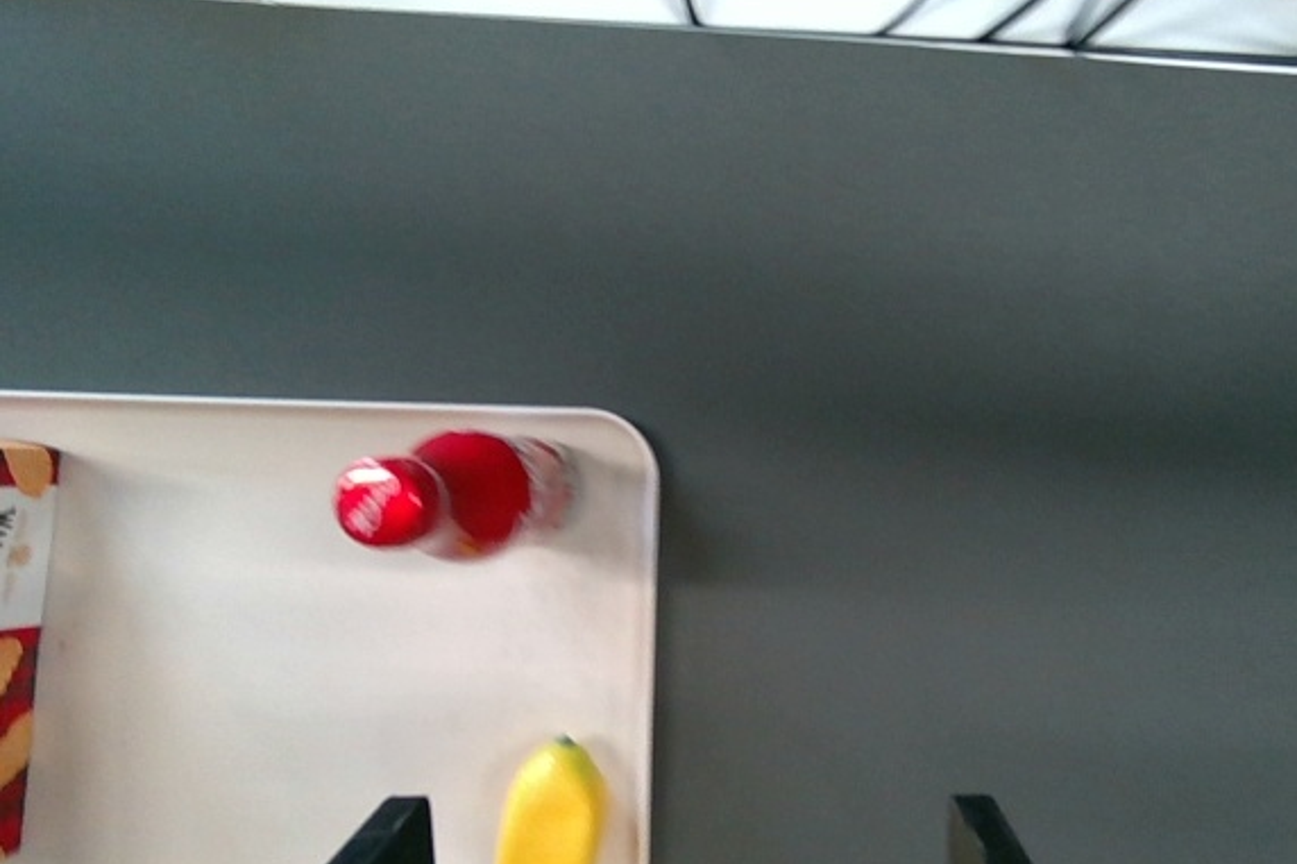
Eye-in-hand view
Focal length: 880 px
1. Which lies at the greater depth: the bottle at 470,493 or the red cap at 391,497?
The bottle
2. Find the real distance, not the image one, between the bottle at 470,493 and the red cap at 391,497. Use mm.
42 millimetres
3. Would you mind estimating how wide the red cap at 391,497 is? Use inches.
1.2 inches
